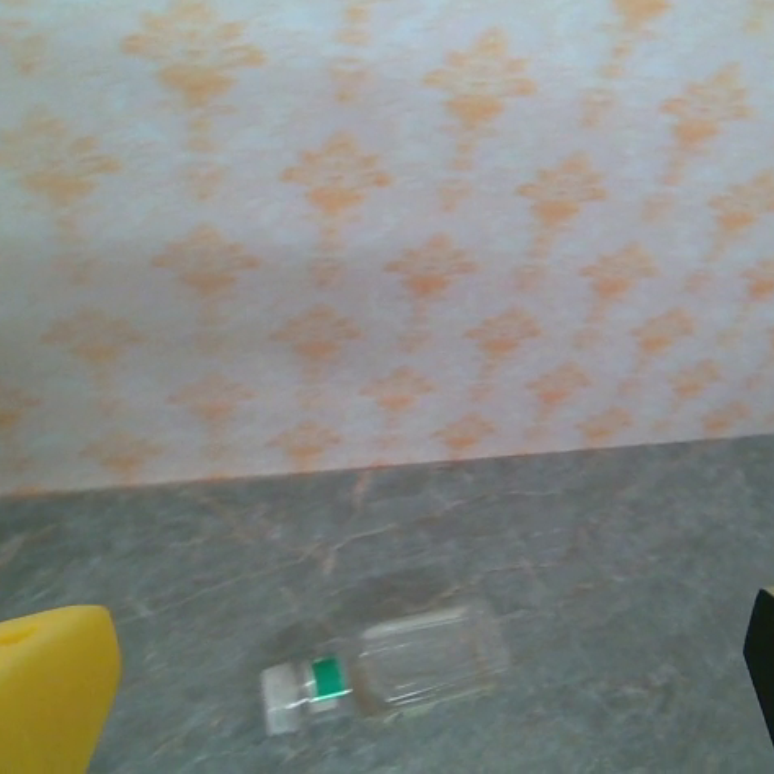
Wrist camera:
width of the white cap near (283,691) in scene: 25 mm
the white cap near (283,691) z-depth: 399 mm
